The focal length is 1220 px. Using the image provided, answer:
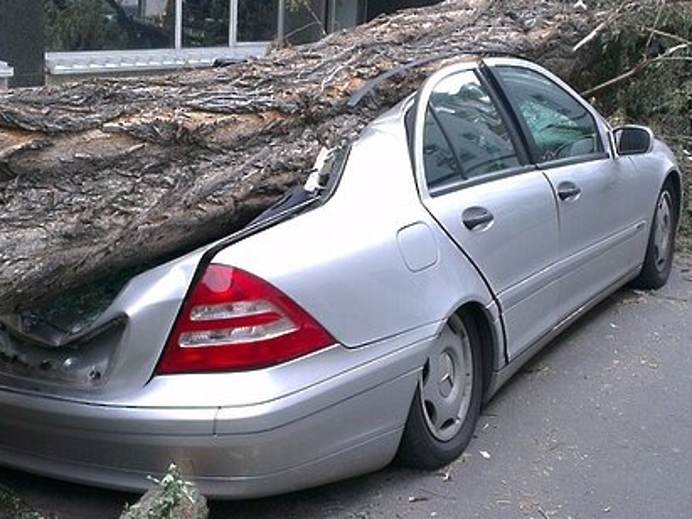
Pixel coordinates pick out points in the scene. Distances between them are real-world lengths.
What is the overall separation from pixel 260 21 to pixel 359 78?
982 centimetres

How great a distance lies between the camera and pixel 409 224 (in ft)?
14.3

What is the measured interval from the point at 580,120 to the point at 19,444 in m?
3.40

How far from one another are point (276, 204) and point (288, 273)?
2.23 ft

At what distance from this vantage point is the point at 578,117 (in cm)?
616

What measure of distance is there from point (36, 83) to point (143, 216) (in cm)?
731

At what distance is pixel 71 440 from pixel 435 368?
1.40 meters

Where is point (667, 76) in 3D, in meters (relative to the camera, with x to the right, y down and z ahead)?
(2.36, -1.34, 8.99)

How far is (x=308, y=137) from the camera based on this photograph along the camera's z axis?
16.6 ft

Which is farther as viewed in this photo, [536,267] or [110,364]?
[536,267]

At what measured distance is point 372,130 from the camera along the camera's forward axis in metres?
4.71

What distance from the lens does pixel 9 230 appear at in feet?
12.4

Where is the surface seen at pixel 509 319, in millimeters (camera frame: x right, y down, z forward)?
(663, 243, 4963)

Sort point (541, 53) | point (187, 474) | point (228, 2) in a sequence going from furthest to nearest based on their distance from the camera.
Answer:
point (228, 2), point (541, 53), point (187, 474)

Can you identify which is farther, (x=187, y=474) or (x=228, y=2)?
(x=228, y=2)

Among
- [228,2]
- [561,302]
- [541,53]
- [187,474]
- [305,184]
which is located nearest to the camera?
[187,474]

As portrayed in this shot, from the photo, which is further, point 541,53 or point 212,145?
point 541,53

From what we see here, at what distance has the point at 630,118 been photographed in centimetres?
947

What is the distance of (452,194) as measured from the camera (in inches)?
186

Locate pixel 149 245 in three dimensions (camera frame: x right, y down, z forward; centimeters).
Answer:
(-68, -5, 416)

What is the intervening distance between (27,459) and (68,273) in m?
0.64

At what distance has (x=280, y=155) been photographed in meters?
4.86

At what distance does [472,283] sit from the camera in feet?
15.2
